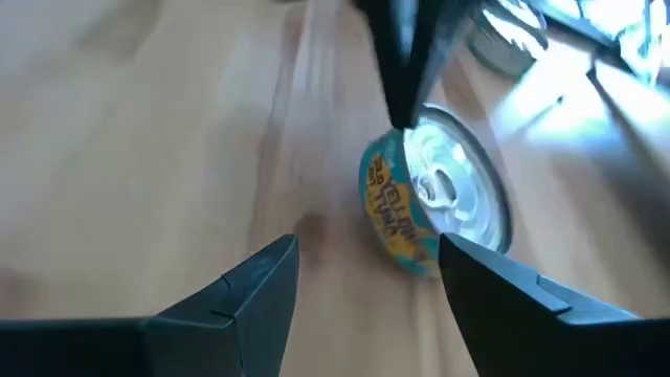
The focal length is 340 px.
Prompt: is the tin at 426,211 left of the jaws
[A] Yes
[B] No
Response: B

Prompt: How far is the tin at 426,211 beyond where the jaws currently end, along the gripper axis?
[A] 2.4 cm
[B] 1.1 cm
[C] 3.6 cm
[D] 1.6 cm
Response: C

